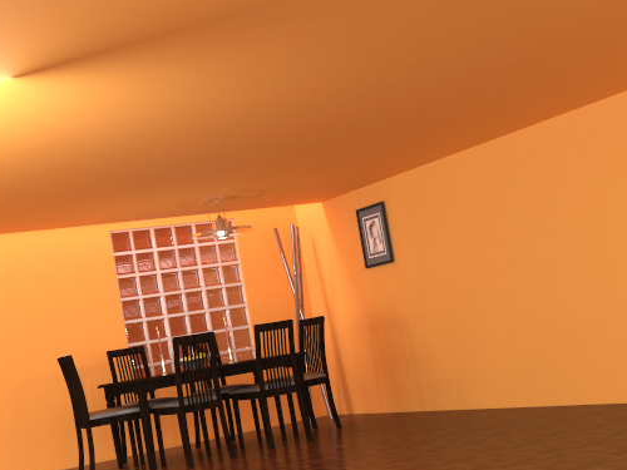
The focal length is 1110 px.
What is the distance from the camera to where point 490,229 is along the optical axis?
7286 millimetres

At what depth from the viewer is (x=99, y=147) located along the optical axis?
524cm

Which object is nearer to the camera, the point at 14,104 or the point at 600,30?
the point at 14,104

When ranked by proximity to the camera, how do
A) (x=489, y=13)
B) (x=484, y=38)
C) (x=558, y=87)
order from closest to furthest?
(x=489, y=13)
(x=484, y=38)
(x=558, y=87)

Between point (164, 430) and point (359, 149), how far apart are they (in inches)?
119

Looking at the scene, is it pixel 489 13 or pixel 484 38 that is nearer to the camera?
pixel 489 13

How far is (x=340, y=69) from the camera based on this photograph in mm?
4548

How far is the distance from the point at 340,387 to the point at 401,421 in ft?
5.02

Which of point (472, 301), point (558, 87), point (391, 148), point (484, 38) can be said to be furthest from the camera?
point (472, 301)

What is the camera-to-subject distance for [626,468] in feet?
13.6

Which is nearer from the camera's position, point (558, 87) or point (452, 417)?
point (558, 87)

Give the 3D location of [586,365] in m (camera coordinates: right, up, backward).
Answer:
(1.61, -0.78, -6.68)

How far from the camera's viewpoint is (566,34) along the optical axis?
4647 mm

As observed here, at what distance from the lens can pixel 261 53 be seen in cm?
407

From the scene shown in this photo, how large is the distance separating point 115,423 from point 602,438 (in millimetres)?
3177

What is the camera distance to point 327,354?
9111 mm

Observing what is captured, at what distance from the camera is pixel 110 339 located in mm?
8316

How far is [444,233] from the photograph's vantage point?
7.69 m

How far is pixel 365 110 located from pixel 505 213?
1.97m

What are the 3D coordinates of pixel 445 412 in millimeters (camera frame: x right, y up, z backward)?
(906, -1224, -7655)

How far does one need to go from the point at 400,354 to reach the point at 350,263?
2.87ft

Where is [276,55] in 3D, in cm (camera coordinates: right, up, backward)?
(-14, 66, -415)

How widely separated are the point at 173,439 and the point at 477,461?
156 inches
